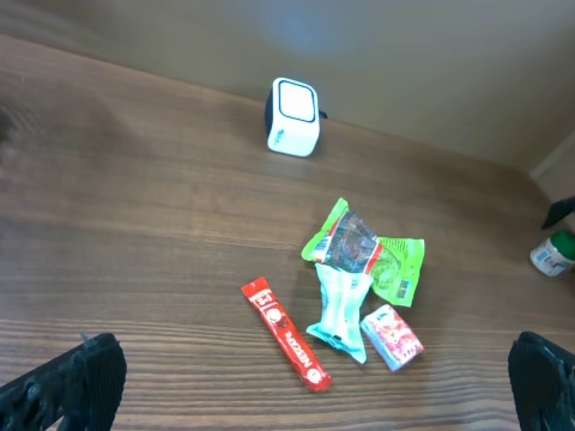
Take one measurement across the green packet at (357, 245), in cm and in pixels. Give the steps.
Physical size ≈ 16.5 cm
Edge pixels: (321, 227), (418, 277)
Apparent size = √((418 − 321)² + (277 − 227)²) = 109 px
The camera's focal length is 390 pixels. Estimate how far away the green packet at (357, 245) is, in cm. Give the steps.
Distance from the camera = focal length × physical size ÷ apparent size = 390 × 16.5 ÷ 109 = 59.0 cm
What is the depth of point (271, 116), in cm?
68.8
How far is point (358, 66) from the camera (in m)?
0.789
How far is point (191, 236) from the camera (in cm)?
51.0
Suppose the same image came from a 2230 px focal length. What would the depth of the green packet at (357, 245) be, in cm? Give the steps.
Distance from the camera = focal length × physical size ÷ apparent size = 2230 × 16.5 ÷ 109 = 337.6 cm
